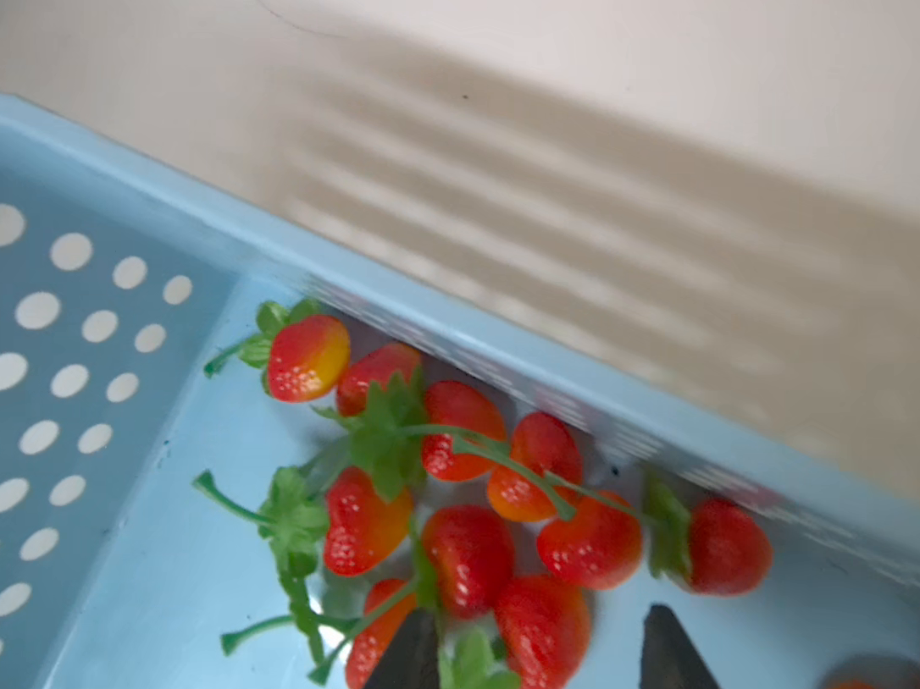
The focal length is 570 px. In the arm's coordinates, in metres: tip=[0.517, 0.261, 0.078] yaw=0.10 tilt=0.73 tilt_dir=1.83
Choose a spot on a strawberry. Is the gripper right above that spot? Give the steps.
Strawberry: at (545, 623)
Spot straight below the gripper: (548, 594)
Offset right in the picture ≈ -0.001 m
Offset up in the picture ≈ -0.006 m
Picture right, in the arm's axes = (cos(yaw), sin(yaw)) = (cos(0.10), sin(0.10)) = (0.995, 0.100)
Picture up, in the arm's axes = (-sin(yaw), cos(yaw)) = (-0.100, 0.995)
Move = offset right × picture right + offset up × picture up = -0.001 × (0.995, 0.100) + (-0.006) × (-0.100, 0.995) = (0.000, -0.006) m
Goal = tip + move = (0.517, 0.261) + (0.000, -0.006) = (0.517, 0.255) m
Length of the move = √(0.000² + (-0.006)²) = 0.006 m
Lined up (within 0.02 m)? 0.006 < 0.02, so yes
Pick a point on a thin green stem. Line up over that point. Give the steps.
Thin green stem: at (206, 479)
Spot straight below the gripper: (548, 594)
Offset right in the picture ≈ -0.103 m
Offset up in the picture ≈ 0.026 m
Picture right, in the arm's axes = (cos(yaw), sin(yaw)) = (cos(0.10), sin(0.10)) = (0.995, 0.100)
Picture up, in the arm's axes = (-sin(yaw), cos(yaw)) = (-0.100, 0.995)
Move = offset right × picture right + offset up × picture up = -0.103 × (0.995, 0.100) + 0.026 × (-0.100, 0.995) = (-0.105, 0.016) m
Goal = tip + move = (0.517, 0.261) + (-0.105, 0.016) = (0.412, 0.277) m
Length of the move = √((-0.105)² + 0.016²) = 0.106 m
Already lined up (within 0.02 m)? 0.106 ≥ 0.02, so no
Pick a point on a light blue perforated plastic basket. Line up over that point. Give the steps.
Light blue perforated plastic basket: at (99, 585)
Spot straight below the gripper: (548, 594)
Offset right in the picture ≈ -0.137 m
Offset up in the picture ≈ -0.003 m
Picture right, in the arm's axes = (cos(yaw), sin(yaw)) = (cos(0.10), sin(0.10)) = (0.995, 0.100)
Picture up, in the arm's axes = (-sin(yaw), cos(yaw)) = (-0.100, 0.995)
Move = offset right × picture right + offset up × picture up = -0.137 × (0.995, 0.100) + (-0.003) × (-0.100, 0.995) = (-0.136, -0.017) m
Goal = tip + move = (0.517, 0.261) + (-0.136, -0.017) = (0.381, 0.244) m
Length of the move = √((-0.136)² + (-0.017)²) = 0.137 m
Already lined up (within 0.02 m)? 0.137 ≥ 0.02, so no
